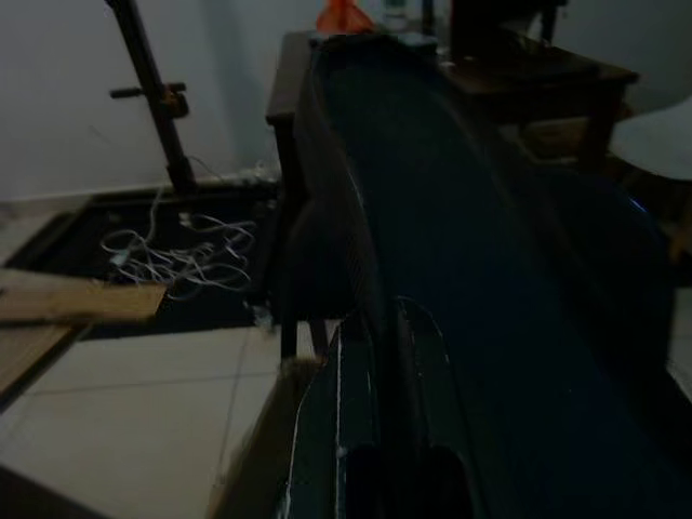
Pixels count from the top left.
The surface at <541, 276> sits 17 cm from the camera.
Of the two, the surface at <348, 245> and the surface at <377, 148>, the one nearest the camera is the surface at <348, 245>.
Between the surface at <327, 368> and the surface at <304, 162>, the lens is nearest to the surface at <327, 368>.
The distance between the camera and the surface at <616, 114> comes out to 83 cm.
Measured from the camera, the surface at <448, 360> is 8 cm away.
